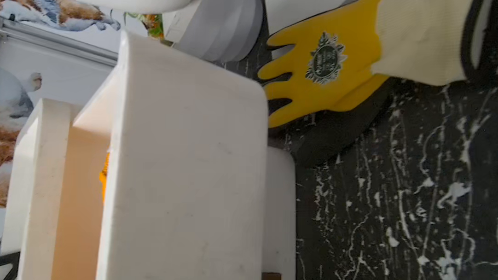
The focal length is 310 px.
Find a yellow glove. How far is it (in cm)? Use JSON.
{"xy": [409, 32], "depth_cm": 22.6}
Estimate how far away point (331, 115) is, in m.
0.298
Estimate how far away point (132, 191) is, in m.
0.118
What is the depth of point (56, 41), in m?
0.772
